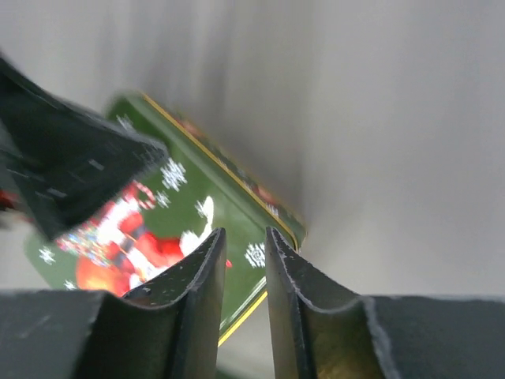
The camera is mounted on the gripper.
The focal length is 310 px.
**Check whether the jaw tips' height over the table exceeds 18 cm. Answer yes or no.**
no

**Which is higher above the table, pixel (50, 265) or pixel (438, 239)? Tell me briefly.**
It's pixel (50, 265).

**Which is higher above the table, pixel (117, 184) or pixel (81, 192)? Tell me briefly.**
It's pixel (81, 192).

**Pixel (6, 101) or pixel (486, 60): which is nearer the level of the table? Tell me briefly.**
Pixel (486, 60) is lower.

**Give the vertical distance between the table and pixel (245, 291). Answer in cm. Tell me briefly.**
Its height is 6.6 cm.

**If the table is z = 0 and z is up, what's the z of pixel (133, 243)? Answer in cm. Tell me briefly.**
Its height is 6.4 cm.

